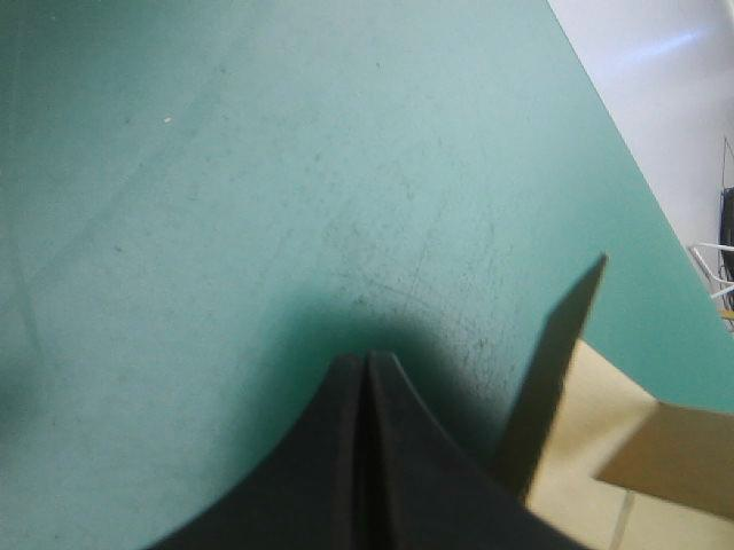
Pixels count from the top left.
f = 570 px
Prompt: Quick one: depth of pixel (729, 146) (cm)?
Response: About 322.7 cm from the camera.

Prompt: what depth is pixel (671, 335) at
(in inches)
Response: It's about 23.5 in away.

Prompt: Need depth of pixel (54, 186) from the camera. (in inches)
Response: About 8.6 in from the camera.

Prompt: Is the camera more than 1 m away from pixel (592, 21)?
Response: Yes.

